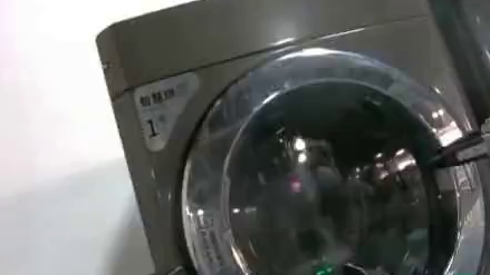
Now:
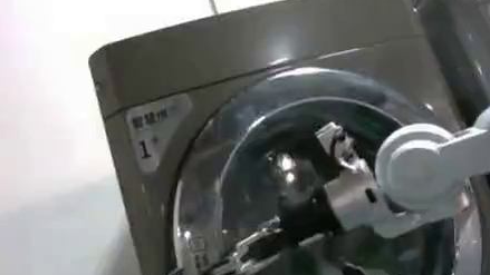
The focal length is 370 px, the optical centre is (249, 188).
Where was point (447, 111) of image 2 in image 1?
[454, 94]
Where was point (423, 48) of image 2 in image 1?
[430, 29]
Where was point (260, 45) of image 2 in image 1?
[265, 24]
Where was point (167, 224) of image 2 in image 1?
[175, 203]
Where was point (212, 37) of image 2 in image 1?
[219, 16]
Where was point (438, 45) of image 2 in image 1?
[445, 26]
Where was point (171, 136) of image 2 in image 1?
[178, 116]
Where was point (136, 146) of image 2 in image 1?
[144, 124]
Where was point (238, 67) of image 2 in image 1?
[244, 47]
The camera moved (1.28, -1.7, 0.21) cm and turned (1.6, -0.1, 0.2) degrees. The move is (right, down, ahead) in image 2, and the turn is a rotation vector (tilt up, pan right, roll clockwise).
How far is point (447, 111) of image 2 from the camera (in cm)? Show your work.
Match in image 1: (454, 94)
Lens distortion: small
Corrected for the turn = (454, 94) rotated by (-1.6, 0.1, -0.2) degrees = (453, 104)
Shift in y = 104 - 111 = -7 px, too small to triangulate
Estimated depth ≈ 74.2 cm
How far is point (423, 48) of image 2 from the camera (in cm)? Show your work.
Match in image 1: (430, 29)
Lens distortion: small
Corrected for the turn = (430, 29) rotated by (-1.6, 0.1, -0.2) degrees = (428, 40)
Shift in y = 40 - 48 = -8 px, too small to triangulate
Estimated depth ≈ 76.9 cm
